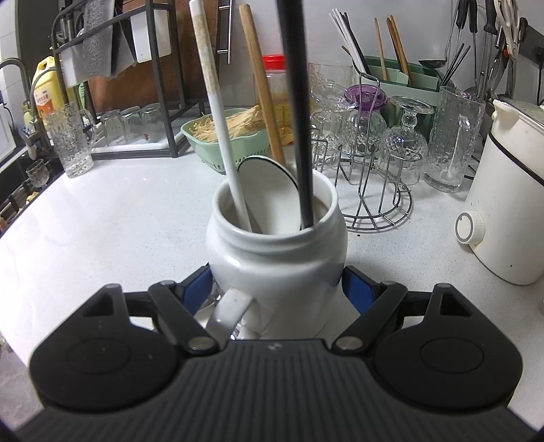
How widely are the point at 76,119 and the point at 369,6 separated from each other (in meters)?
0.628

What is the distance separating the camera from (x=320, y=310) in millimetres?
130

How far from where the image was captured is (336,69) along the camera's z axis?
0.346m

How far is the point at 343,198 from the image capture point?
326 mm

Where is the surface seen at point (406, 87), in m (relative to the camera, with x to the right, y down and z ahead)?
(0.204, -0.194, 0.318)

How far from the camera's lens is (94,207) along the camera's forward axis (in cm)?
33.1

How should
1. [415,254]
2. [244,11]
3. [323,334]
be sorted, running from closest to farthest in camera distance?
[244,11] < [323,334] < [415,254]

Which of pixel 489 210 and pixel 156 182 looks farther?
pixel 156 182

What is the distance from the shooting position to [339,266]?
0.397 ft

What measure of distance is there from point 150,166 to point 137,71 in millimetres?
222

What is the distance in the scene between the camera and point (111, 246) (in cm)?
26.7

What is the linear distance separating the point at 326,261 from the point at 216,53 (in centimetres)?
45.0

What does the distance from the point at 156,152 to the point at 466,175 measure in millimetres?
584

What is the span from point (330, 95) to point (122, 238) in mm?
321

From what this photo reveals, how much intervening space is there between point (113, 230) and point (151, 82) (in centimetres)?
32.5

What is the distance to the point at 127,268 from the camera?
243mm

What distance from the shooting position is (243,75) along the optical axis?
47.6cm

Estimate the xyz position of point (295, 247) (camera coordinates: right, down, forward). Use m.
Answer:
(0.008, 0.014, 0.102)

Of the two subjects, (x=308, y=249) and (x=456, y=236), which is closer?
(x=308, y=249)

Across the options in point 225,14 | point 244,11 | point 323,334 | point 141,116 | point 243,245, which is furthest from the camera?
point 141,116

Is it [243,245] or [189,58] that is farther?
[189,58]

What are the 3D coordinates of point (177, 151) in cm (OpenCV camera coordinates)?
(-18.1, -11.2, 43.4)

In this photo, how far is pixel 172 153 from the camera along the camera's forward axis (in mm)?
426
